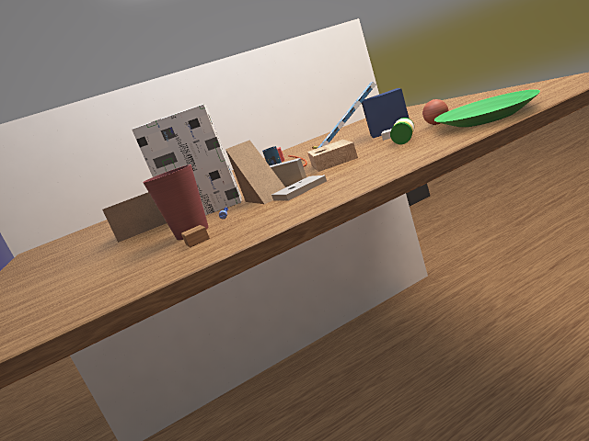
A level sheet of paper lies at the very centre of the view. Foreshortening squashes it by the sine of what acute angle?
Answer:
about 15 degrees
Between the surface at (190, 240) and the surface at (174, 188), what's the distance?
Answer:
about 0.097 m
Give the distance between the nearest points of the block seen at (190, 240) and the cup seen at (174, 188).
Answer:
about 0.034 m
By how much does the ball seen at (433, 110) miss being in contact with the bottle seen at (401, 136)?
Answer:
about 0.031 m
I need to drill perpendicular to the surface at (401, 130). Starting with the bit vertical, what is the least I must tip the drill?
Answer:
about 90 degrees
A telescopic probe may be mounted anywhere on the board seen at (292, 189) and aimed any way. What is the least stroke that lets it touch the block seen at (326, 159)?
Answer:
about 0.084 m
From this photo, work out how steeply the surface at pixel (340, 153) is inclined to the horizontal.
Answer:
about 90 degrees
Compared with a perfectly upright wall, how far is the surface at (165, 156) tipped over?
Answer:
about 0 degrees
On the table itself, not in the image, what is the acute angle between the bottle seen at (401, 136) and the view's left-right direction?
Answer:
about 70 degrees
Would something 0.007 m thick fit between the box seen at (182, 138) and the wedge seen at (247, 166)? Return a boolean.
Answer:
true
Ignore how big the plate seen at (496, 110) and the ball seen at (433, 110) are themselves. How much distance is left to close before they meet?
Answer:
about 0.014 m
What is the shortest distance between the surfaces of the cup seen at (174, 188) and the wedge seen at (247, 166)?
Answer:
about 0.098 m
